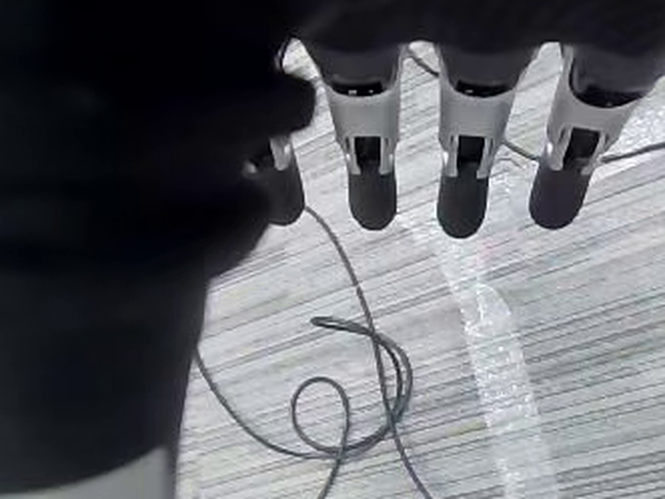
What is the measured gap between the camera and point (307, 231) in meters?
0.801

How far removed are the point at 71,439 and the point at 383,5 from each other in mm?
59

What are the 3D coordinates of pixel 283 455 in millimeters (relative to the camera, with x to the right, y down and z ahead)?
(-59, 244, 699)

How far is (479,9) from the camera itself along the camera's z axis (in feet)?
0.256

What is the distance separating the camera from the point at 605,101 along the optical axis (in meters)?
0.126

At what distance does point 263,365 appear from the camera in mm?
759

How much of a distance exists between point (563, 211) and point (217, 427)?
2.197 feet

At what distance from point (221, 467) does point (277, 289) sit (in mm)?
235

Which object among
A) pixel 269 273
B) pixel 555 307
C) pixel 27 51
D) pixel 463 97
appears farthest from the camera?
pixel 269 273

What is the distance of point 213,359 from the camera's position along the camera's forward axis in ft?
2.634

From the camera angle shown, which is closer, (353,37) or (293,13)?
(293,13)

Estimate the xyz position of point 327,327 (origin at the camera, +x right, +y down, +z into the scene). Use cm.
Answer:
(-0.6, 9.5, 73.2)

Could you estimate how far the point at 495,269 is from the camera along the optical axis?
25.41 inches

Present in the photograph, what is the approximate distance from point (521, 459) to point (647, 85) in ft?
1.697

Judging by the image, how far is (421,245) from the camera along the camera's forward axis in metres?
0.706

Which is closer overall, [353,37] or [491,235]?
[353,37]

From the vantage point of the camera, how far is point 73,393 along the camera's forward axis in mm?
56

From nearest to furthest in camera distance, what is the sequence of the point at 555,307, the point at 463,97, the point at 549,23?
1. the point at 549,23
2. the point at 463,97
3. the point at 555,307

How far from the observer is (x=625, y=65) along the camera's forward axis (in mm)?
101

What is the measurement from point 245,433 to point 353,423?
0.152 metres

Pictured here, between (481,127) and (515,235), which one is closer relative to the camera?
(481,127)

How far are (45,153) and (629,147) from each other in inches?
25.83

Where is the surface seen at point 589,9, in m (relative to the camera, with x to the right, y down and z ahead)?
(0.032, -0.030, 0.078)
